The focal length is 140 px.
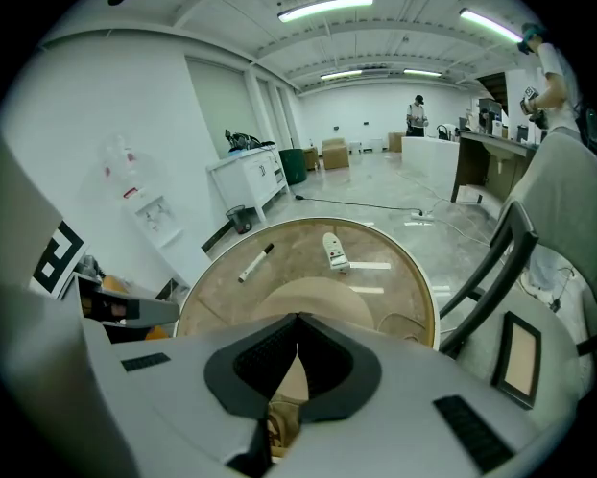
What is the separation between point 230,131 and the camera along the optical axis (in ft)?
6.17

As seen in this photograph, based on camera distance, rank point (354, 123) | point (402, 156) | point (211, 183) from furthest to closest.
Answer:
1. point (354, 123)
2. point (402, 156)
3. point (211, 183)

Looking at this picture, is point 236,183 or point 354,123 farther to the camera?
point 354,123

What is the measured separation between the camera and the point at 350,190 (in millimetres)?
1853

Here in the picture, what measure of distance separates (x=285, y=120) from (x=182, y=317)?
4.52m

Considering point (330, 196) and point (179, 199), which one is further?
point (330, 196)

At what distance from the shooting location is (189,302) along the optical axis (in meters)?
0.34

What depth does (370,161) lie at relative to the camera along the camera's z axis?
3.16 m

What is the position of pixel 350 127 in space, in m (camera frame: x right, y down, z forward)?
(1.863, -4.018, 4.319)

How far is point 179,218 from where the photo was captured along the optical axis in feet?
3.87

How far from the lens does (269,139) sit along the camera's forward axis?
8.871 ft

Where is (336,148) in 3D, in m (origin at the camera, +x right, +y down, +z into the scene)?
(0.837, -2.018, 2.884)

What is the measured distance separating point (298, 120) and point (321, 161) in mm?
1631

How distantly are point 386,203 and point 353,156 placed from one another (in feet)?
12.05

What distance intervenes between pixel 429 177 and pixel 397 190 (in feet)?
3.10

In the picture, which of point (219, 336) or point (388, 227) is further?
point (388, 227)

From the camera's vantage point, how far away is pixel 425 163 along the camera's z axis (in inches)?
70.10

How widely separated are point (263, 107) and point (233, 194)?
7.633ft

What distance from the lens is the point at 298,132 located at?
387.6 cm

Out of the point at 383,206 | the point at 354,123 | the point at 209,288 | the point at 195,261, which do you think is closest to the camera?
the point at 209,288

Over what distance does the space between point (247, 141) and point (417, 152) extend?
2.80 metres

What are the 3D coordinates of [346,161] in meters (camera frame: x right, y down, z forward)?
(1.090, -1.749, 2.982)

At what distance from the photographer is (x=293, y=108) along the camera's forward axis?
3.54 metres
